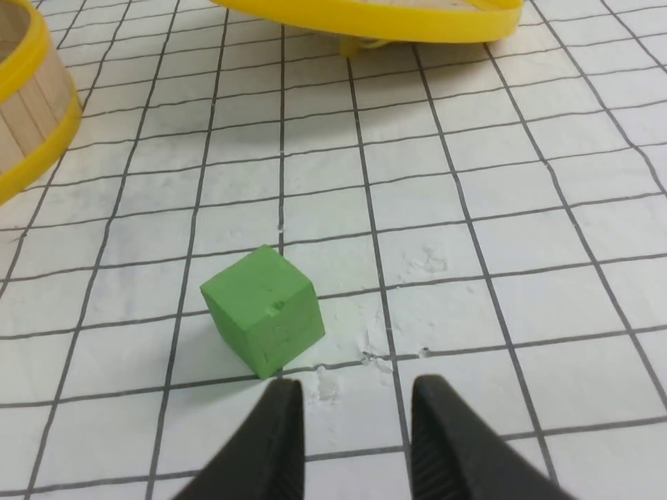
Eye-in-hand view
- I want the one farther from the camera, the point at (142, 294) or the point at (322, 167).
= point at (322, 167)
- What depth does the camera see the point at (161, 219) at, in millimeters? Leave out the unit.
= 345
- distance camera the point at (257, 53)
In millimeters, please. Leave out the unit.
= 481
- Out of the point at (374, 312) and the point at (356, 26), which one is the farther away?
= point at (356, 26)
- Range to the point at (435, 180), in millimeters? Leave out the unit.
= 339
